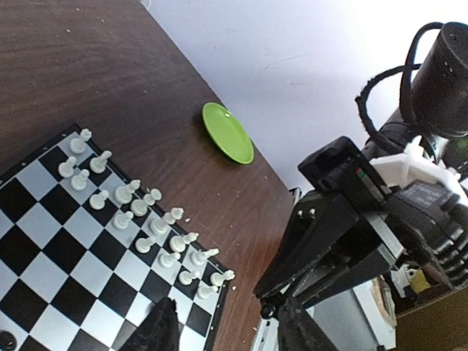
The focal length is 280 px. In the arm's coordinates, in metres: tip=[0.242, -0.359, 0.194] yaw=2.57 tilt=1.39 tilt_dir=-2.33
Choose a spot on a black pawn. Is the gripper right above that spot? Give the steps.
Black pawn: pixel (7, 343)
Going straight down, the gripper lands at: (76, 347)
Gap right in the image ≈ -0.053 m
Gap up in the image ≈ -0.020 m
Image right, in the arm's axes = (cos(yaw), sin(yaw)) = (cos(2.57), sin(2.57)) = (-0.841, 0.541)
Image up, in the arm's axes = (-sin(yaw), cos(yaw)) = (-0.541, -0.841)
Move = gap right * image right + gap up * image up = -0.053 * (-0.841, 0.541) + (-0.020) * (-0.541, -0.841) = (0.055, -0.012) m
New position = tip + move = (0.242, -0.359) + (0.055, -0.012) = (0.297, -0.371) m
Distance to move = sqrt(0.055^2 + (-0.012)^2) = 0.056 m
Lined up (within 0.02 m)? 0.056 >= 0.02, so no
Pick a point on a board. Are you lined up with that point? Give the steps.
Board: pixel (57, 278)
Going straight down, the gripper lands at: (76, 347)
Gap right in the image ≈ -0.033 m
Gap up in the image ≈ 0.049 m
Image right, in the arm's axes = (cos(yaw), sin(yaw)) = (cos(2.57), sin(2.57)) = (-0.841, 0.541)
Image up, in the arm's axes = (-sin(yaw), cos(yaw)) = (-0.541, -0.841)
Move = gap right * image right + gap up * image up = -0.033 * (-0.841, 0.541) + 0.049 * (-0.541, -0.841) = (0.001, -0.059) m
New position = tip + move = (0.242, -0.359) + (0.001, -0.059) = (0.243, -0.418) m
Distance to move = sqrt(0.001^2 + (-0.059)^2) = 0.059 m
Lined up (within 0.02 m)? 0.059 >= 0.02, so no
